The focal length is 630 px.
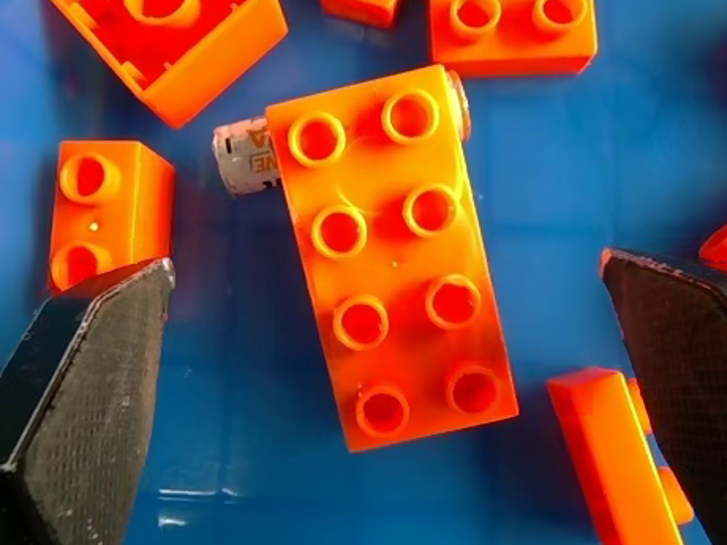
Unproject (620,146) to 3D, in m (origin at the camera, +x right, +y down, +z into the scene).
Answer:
(0.050, -0.025, 0.122)

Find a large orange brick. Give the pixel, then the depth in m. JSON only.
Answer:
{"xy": [397, 255], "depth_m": 0.102}

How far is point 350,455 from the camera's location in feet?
0.38

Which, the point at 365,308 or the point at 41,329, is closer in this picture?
the point at 41,329

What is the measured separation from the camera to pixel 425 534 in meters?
0.12

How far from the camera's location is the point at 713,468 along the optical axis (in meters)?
0.08

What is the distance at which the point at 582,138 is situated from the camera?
122 mm

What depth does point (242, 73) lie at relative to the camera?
122mm

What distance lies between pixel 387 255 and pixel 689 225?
0.06 metres

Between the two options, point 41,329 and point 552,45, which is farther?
point 552,45

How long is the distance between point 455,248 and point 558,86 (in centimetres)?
4.6

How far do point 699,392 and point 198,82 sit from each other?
94 millimetres

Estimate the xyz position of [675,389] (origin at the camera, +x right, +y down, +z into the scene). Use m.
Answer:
(0.041, 0.015, 0.085)

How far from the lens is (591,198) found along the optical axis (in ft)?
0.40

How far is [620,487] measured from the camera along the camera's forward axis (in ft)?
0.34

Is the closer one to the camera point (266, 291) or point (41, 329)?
point (41, 329)

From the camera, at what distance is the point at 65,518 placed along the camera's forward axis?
0.06 meters

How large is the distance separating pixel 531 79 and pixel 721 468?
7.8 centimetres
